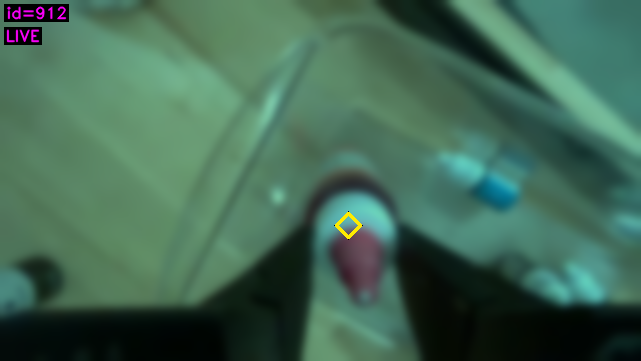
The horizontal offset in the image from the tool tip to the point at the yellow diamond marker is 0.003 m left.
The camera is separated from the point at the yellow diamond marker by 0.097 m.
